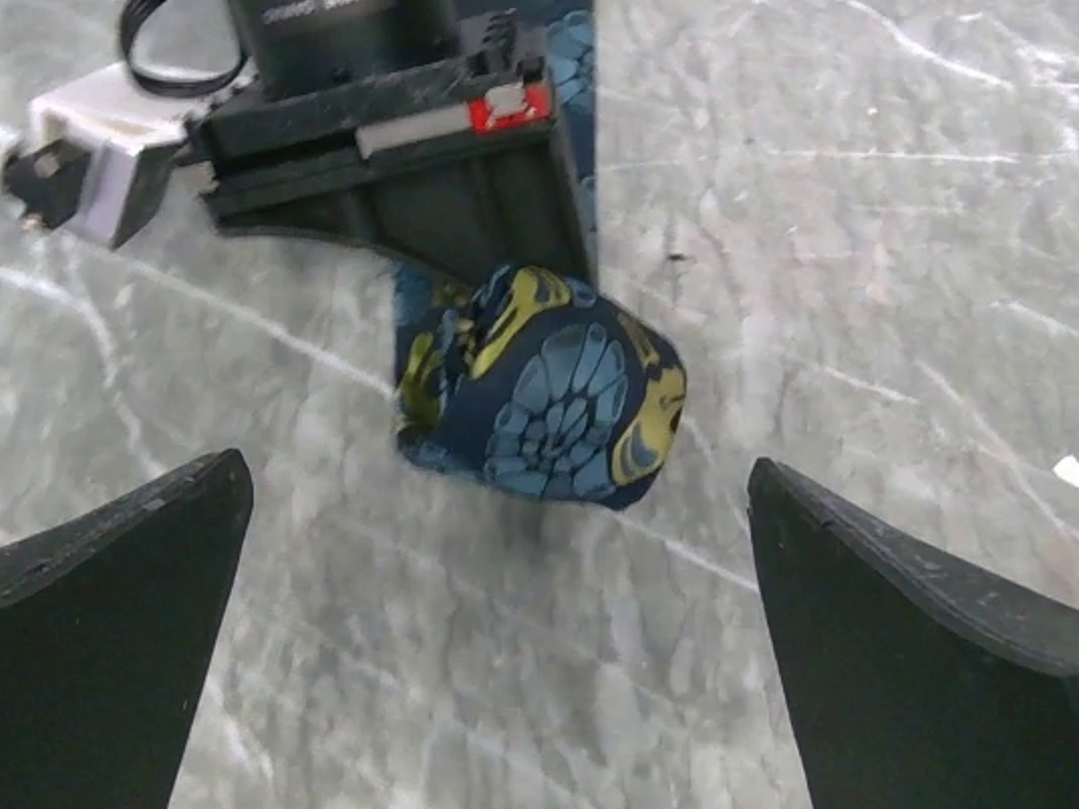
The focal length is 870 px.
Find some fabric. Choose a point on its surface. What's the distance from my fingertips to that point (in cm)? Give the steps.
Where the fingertips would meet: pixel (495, 478), depth ≈ 14.9 cm
Fabric: pixel (542, 381), depth ≈ 22.2 cm
Forward = object depth - fingertip depth = 22.2 - 14.9 = 7.3 cm
Right of the fingertips ≈ 0.9 cm
Down from the fingertips ≈ -1.6 cm
Total distance = √(forward² + right² + down²) = √(7.3² + 0.9² + (-1.6)²) = 7.5 cm
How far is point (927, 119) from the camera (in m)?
0.321
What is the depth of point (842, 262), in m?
0.298
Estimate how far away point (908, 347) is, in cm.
28.6
